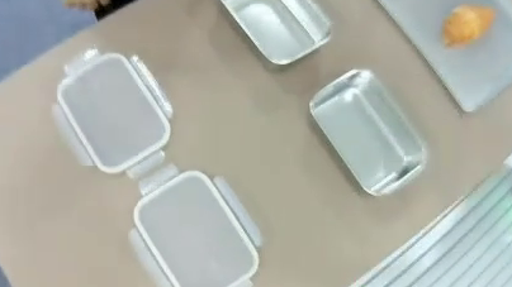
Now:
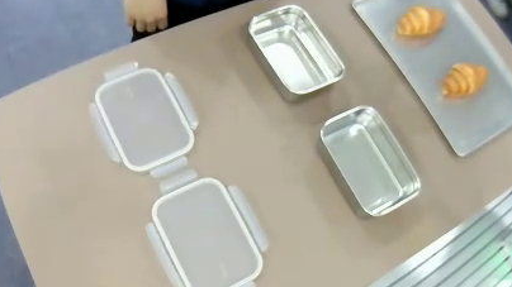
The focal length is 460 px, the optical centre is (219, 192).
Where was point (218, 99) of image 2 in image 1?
[192, 78]
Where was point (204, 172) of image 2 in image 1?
[185, 165]
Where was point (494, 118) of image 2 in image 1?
[502, 64]
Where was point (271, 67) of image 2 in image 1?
[248, 35]
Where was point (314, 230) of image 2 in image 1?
[312, 215]
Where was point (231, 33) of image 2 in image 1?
out of view
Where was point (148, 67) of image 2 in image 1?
[111, 52]
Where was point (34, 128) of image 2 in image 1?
out of view
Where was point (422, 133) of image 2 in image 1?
[424, 90]
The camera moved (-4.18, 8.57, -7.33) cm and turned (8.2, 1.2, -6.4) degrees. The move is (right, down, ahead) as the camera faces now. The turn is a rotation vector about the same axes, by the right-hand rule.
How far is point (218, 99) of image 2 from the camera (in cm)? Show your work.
Same point in image 1: (192, 78)
Lens distortion: small
With the camera's turn undone = (192, 78) rotated by (-8.2, -1.2, 6.4) degrees = (192, 143)
Disparity in y = 143 - 99 = 44 px
Pixels from centre = 143 - 192 = -49 px
Depth = (focal length * move down - pixels from centre * move ahead) / disparity = (460 * 8.57 - (-49) * (-7.33)) / 44 = (3942.2 - 359.17) / 44 = 3583.03 / 44 = 81.4 cm
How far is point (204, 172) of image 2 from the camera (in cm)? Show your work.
Same point in image 1: (185, 165)
Lens distortion: small
With the camera's turn undone = (185, 165) rotated by (-8.2, -1.2, 6.4) degrees = (175, 227)
Disparity in y = 227 - 172 = 55 px
Pixels from centre = 227 - 192 = 35 px
Depth = (focal length * move down - pixels from centre * move ahead) / disparity = (460 * 8.57 - 35 * (-7.33)) / 55 = (3942.2 - (-256.55)) / 55 = 4198.75 / 55 = 76.3 cm
